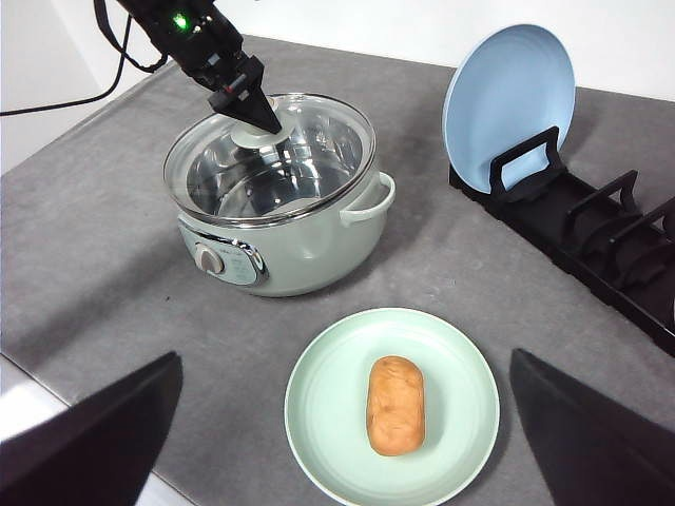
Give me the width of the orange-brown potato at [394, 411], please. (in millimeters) I'd say 49 mm.
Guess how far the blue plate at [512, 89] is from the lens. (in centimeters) Looks like 59.6 cm.
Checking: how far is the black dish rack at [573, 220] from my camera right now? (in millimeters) It's 521 mm away.
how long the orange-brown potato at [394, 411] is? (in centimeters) I make the orange-brown potato at [394, 411] about 8.6 cm.
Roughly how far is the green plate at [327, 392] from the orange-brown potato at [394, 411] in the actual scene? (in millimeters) 91 mm
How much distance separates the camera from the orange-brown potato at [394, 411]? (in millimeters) 410 mm or so.
